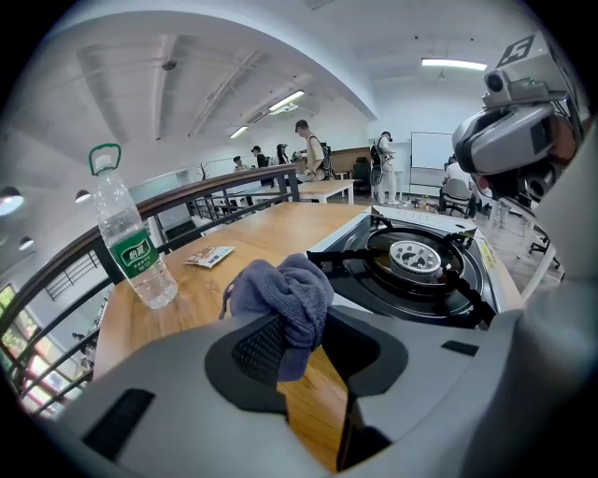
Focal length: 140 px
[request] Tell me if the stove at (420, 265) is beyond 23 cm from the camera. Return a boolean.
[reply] false
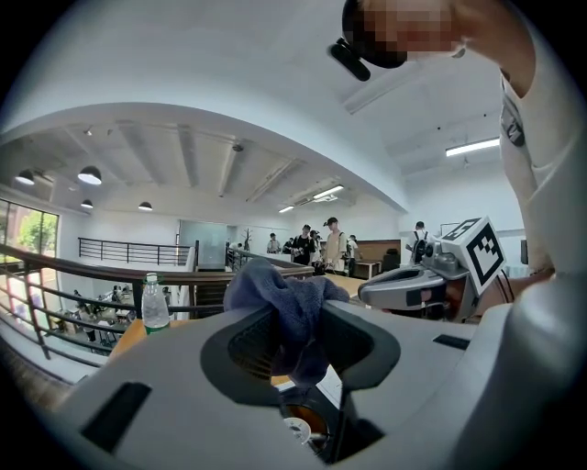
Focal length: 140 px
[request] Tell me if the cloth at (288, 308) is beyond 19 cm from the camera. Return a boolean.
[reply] false
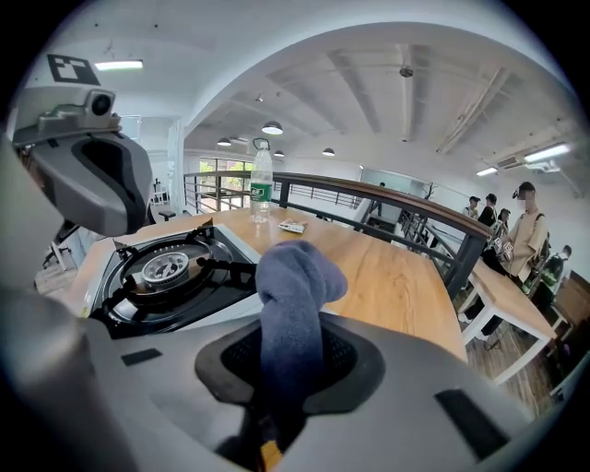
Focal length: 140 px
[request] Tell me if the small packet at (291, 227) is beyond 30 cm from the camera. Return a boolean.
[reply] true
